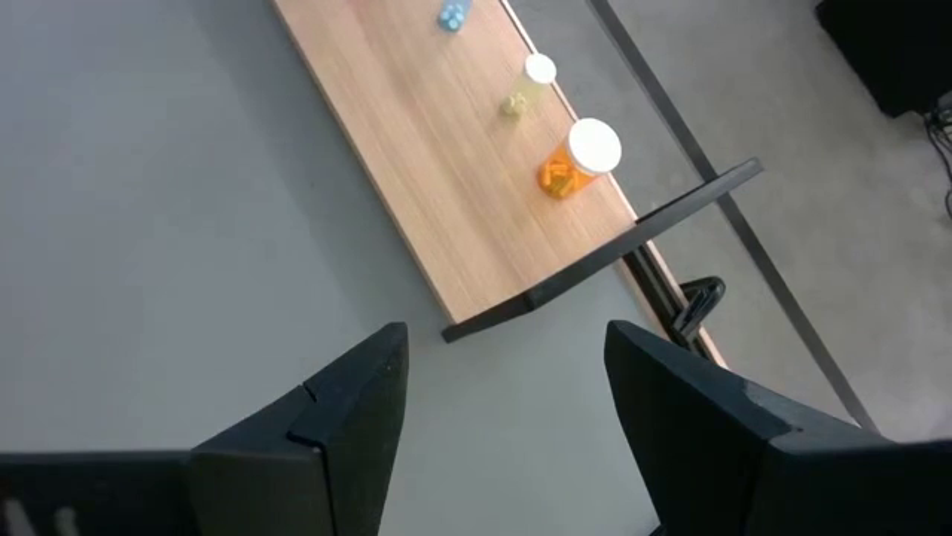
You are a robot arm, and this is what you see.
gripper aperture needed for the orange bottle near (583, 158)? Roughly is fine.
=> 4 centimetres
